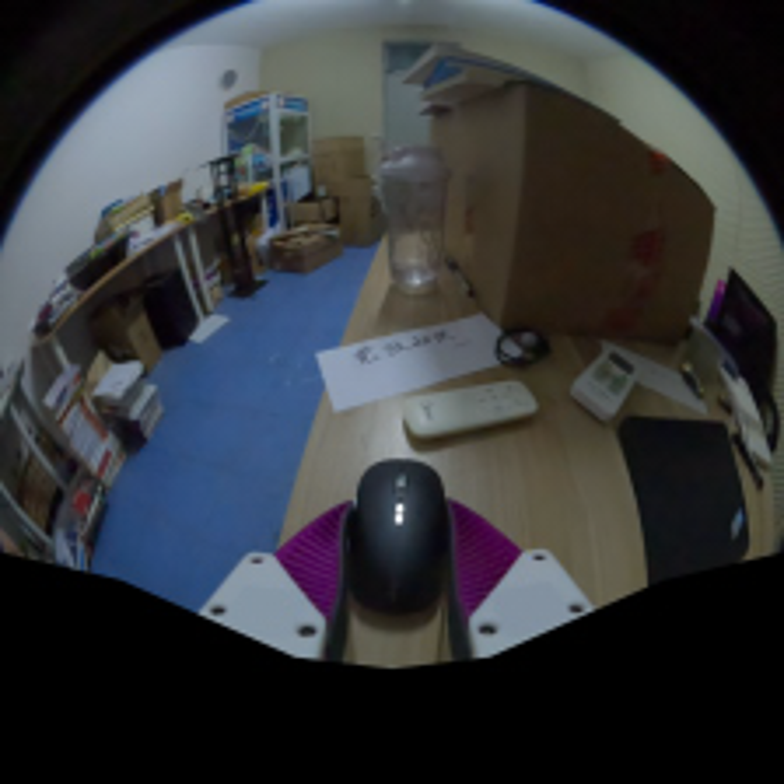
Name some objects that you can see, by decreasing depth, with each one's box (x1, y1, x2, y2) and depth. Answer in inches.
large brown cardboard box: [332, 178, 385, 245]; 102.9 in
large brown cardboard box: [312, 136, 368, 196]; 87.8 in
large brown cardboard box: [270, 231, 343, 273]; 85.4 in
white paper sheet: [318, 315, 500, 413]; 12.5 in
clear plastic jar: [382, 147, 448, 294]; 11.9 in
white calculator: [570, 350, 637, 420]; 10.2 in
white remote control: [402, 382, 539, 438]; 9.5 in

